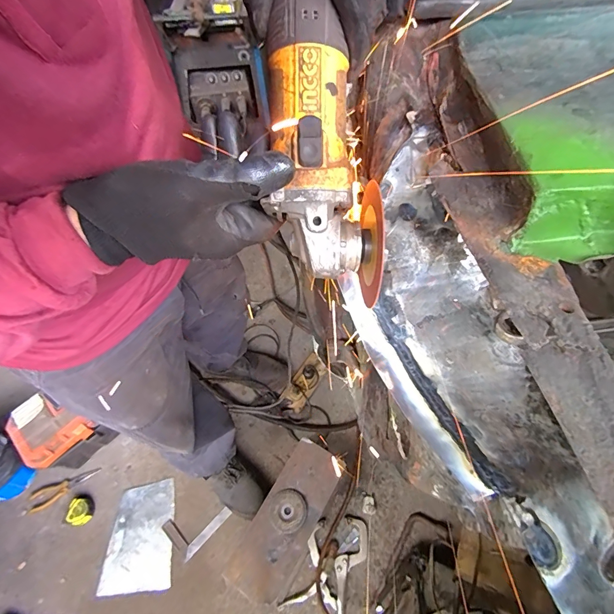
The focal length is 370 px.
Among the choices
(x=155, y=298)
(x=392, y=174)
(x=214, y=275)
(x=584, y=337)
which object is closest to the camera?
(x=584, y=337)

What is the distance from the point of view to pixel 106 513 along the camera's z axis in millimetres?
1109

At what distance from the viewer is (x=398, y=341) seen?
0.319 m

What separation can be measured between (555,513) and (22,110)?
1.169ft

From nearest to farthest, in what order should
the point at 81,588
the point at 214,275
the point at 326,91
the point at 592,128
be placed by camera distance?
the point at 592,128
the point at 326,91
the point at 214,275
the point at 81,588

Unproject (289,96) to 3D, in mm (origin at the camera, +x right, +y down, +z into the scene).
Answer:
(-12, -150, 263)

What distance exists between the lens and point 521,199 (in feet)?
0.705

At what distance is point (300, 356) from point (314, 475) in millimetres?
491

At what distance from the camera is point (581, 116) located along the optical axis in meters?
0.216

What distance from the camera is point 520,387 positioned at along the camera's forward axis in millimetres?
282

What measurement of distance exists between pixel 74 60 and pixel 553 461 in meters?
0.366

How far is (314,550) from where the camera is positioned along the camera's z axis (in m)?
1.004

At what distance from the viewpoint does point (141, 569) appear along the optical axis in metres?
1.021

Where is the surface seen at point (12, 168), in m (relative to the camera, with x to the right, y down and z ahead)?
(-0.178, -0.084, 0.226)

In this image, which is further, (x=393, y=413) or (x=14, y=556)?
(x=14, y=556)

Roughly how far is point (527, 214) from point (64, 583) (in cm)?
137.6

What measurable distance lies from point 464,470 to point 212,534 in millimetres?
1055

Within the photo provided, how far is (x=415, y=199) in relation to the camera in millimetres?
316

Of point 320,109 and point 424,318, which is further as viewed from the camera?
point 424,318

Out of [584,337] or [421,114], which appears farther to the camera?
[421,114]

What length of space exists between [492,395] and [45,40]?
0.356m

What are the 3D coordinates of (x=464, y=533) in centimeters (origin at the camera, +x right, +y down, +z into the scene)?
(40.3, 57.8, 96.1)

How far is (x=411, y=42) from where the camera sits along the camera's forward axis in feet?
0.959
